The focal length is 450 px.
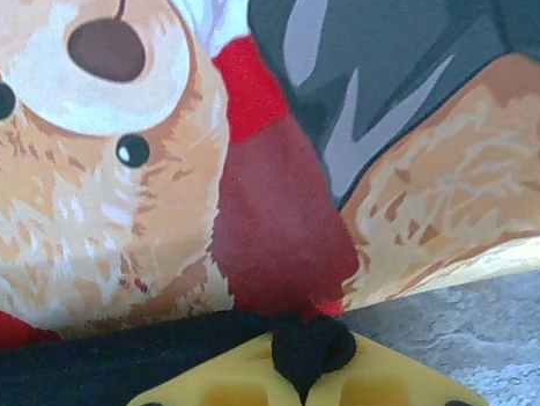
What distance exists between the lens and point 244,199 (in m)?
0.10

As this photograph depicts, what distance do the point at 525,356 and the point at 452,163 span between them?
0.07 meters

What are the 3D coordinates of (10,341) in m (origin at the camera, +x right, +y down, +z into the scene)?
(-0.071, 0.038, 0.130)

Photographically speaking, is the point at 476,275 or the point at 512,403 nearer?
the point at 476,275

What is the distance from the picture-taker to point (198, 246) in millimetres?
109

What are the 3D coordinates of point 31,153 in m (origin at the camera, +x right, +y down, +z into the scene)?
(-0.059, -0.012, 0.114)

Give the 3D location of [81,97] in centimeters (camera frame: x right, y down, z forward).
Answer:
(-4.5, -2.5, 10.9)

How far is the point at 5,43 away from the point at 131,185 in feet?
0.15

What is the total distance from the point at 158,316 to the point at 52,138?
0.168 feet

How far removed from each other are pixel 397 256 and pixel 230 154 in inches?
1.65

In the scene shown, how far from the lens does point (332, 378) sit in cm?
7.2

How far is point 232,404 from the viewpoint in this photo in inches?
2.94

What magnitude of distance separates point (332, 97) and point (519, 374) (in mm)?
94

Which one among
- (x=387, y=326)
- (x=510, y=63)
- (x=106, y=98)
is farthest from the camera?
(x=387, y=326)

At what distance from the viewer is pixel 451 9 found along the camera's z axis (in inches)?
3.19

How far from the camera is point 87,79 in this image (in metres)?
0.11

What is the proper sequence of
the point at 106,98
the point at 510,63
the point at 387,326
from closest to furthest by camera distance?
1. the point at 510,63
2. the point at 106,98
3. the point at 387,326

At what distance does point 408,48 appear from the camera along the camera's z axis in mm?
84

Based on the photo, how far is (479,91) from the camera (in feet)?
0.27

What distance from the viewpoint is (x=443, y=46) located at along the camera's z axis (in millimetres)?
82

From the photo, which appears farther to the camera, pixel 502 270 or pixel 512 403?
pixel 512 403

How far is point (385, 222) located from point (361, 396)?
0.109 feet

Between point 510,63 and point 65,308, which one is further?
point 65,308
